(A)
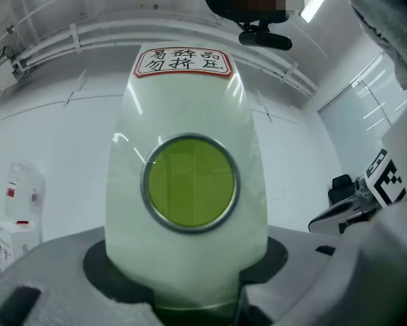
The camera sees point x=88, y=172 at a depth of 0.61 m.
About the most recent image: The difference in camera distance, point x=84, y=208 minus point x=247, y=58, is -0.68 m.
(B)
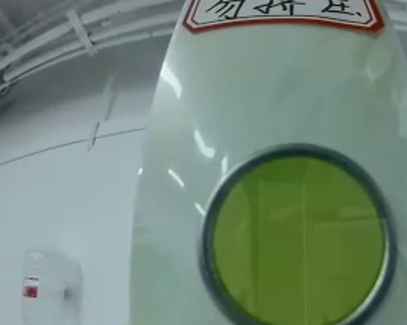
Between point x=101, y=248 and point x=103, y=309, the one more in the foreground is point x=103, y=309.
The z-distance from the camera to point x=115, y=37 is 1.71 m.
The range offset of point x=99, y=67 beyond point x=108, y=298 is 1.07 m.
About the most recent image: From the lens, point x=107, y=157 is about 1.62 m away.
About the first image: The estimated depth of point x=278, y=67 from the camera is 1.38 m.
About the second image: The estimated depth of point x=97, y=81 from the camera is 2.11 m.
